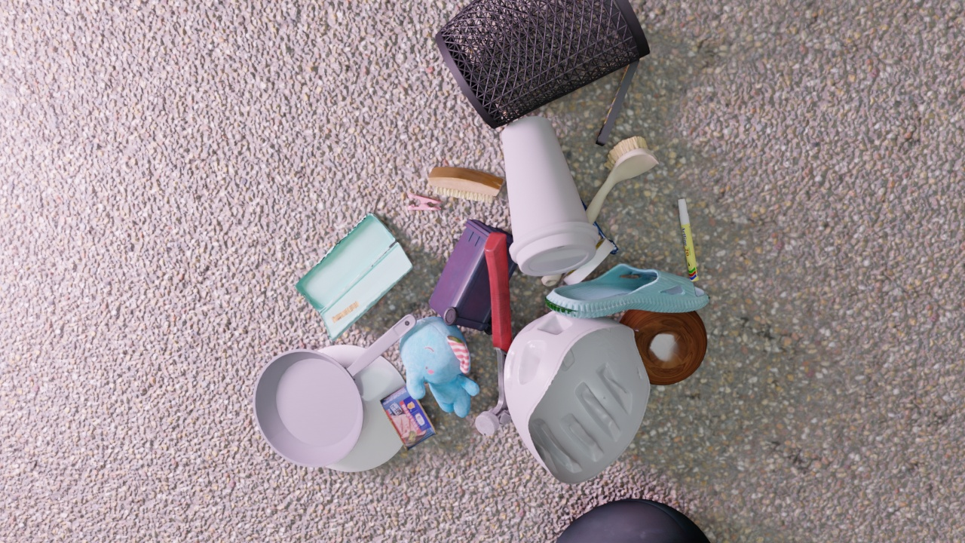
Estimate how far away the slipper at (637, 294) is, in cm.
103.4
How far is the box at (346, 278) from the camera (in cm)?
114.3
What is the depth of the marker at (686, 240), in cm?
110.3
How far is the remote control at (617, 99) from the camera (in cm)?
106.3
